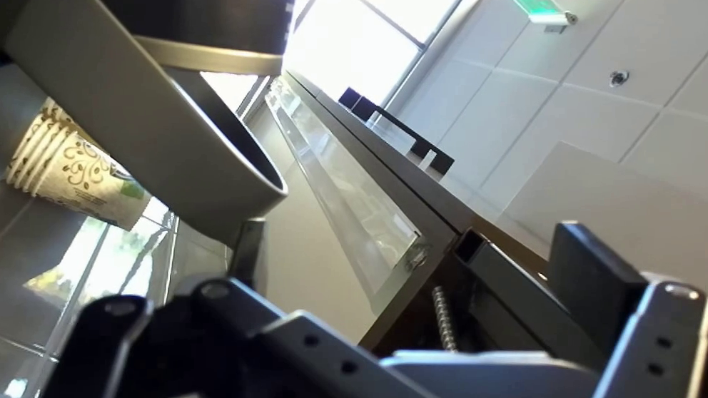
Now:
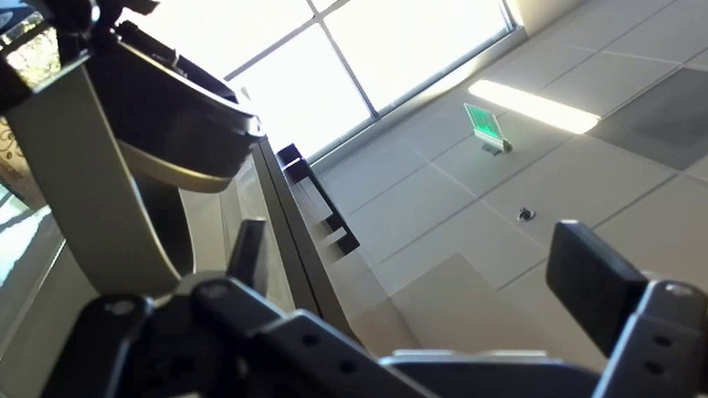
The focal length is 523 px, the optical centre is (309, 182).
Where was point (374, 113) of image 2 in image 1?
[420, 45]
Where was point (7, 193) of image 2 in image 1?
[104, 224]
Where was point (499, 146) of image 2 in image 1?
[563, 21]
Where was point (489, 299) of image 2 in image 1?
[612, 176]
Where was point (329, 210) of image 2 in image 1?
[412, 138]
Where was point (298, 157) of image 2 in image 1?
[360, 97]
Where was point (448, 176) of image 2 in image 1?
[519, 74]
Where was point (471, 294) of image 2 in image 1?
[590, 178]
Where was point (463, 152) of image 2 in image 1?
[526, 44]
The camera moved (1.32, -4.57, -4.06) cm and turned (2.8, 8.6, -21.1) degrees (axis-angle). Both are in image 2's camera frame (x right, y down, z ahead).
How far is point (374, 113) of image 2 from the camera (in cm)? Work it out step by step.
In image 1: (420, 45)
Lens distortion: small
With the camera's turn undone = (420, 45) rotated by (-2.8, -8.6, 21.1) degrees = (376, 108)
Shift in y = 108 - 113 = -5 px, too small to triangulate
Depth: about 422.2 cm
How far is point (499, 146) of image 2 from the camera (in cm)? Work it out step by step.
In image 1: (563, 21)
Lens distortion: small
With the camera's turn undone = (563, 21) rotated by (-2.8, -8.6, 21.1) degrees = (504, 138)
Shift in y = 138 - 146 = -8 px, too small to triangulate
Depth: about 297.4 cm
